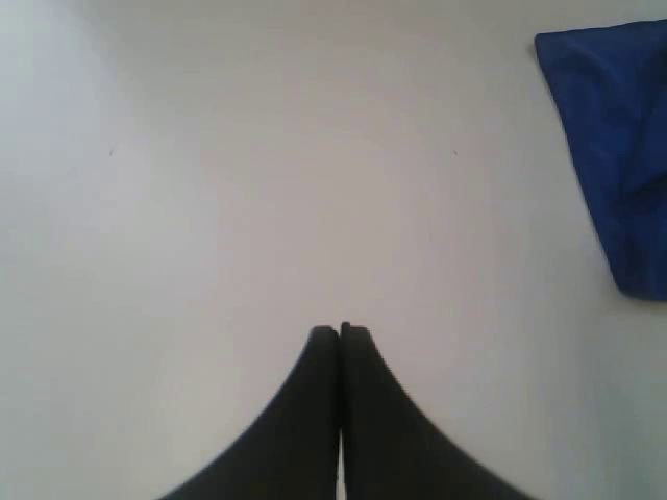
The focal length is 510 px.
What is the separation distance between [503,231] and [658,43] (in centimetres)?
28.9

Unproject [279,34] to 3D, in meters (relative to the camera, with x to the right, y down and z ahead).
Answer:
(-0.063, -0.235, 0.629)

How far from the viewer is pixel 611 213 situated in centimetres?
46.3

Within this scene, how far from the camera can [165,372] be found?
42.1 centimetres

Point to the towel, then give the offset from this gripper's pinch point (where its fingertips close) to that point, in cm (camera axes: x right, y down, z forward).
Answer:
[615, 157], offset (26.6, -9.7, 36.9)

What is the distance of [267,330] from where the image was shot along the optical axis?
1.430 ft

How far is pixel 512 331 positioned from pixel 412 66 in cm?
32.1

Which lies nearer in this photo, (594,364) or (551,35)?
(594,364)

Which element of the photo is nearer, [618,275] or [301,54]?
[618,275]

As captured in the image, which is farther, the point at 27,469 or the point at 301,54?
the point at 301,54

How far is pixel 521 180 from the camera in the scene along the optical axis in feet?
1.632

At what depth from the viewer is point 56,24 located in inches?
26.23

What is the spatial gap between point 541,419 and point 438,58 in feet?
1.295

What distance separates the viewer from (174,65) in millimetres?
614

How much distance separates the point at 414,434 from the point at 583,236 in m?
0.445

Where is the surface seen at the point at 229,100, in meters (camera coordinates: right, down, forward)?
(-0.114, -0.142, 0.579)

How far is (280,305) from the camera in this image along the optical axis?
0.446 metres

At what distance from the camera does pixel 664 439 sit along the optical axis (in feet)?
1.226
